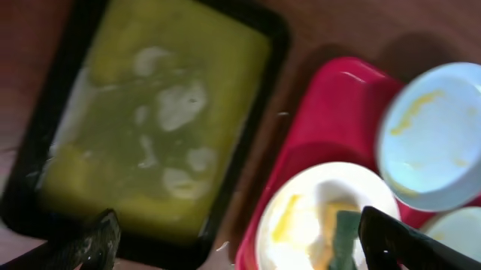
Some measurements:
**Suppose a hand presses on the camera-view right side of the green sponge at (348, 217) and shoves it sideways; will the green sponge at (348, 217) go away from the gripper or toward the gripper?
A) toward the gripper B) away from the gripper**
A

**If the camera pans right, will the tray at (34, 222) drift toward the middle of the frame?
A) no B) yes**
A

